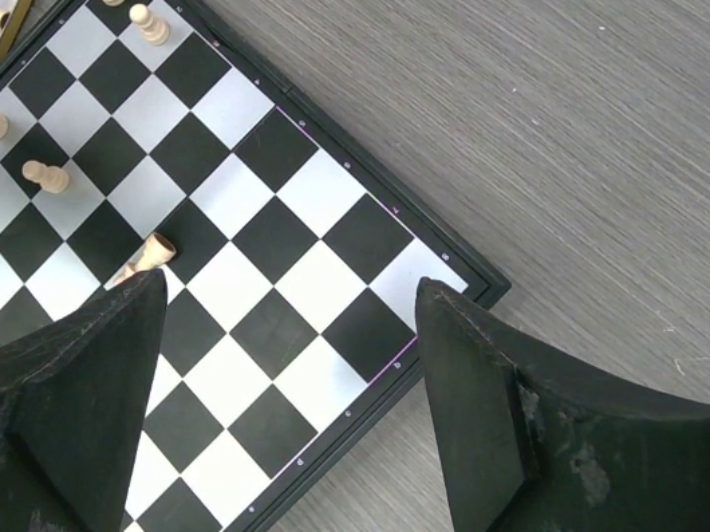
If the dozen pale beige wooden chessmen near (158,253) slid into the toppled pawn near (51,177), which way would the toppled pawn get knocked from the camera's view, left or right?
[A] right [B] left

[B]

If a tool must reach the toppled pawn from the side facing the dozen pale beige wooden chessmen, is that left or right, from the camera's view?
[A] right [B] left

[A]

